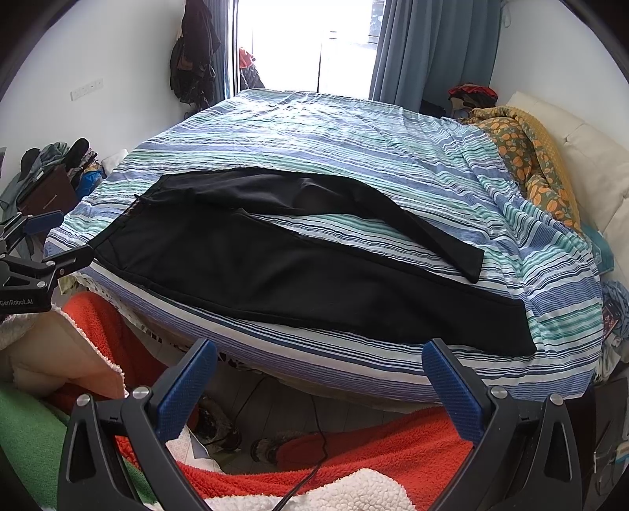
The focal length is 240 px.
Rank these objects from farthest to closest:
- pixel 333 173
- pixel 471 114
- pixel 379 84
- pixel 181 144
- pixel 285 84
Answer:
pixel 285 84
pixel 379 84
pixel 471 114
pixel 181 144
pixel 333 173

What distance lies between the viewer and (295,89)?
239.9 centimetres

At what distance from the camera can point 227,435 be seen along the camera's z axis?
488mm

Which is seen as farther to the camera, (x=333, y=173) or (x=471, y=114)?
(x=471, y=114)

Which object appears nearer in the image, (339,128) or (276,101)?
(339,128)

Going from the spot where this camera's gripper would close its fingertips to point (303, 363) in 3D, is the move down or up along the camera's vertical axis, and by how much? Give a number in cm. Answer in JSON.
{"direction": "down", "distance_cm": 9.0}

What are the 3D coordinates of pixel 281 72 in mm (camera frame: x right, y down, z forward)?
(-477, -2525, 2316)

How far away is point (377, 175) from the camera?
2.175ft

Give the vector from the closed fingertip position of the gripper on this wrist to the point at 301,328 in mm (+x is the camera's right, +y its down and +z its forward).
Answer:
(-25, 45, 200)

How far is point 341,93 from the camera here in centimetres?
216.9

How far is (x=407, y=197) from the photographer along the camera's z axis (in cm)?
59.3

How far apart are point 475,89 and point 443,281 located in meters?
2.306

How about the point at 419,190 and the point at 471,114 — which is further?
the point at 471,114

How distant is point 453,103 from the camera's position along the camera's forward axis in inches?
66.03

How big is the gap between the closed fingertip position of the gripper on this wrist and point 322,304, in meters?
0.221

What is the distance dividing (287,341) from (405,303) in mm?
188

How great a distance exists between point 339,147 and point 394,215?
450 millimetres

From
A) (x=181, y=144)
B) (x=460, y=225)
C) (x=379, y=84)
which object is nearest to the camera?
(x=460, y=225)

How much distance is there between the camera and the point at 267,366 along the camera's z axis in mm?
324

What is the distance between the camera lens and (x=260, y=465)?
52.4 cm

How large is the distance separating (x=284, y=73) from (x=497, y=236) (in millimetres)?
3138

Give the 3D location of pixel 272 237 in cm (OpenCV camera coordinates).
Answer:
(-8.5, -5.8, 43.4)

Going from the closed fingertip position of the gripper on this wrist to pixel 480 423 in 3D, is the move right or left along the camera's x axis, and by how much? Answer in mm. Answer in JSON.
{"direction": "right", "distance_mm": 54}

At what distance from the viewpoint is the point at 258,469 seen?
1.679 ft

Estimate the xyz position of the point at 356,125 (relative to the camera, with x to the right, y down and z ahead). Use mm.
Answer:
(180, -685, 999)

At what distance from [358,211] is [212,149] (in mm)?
579

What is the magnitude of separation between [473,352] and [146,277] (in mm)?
558
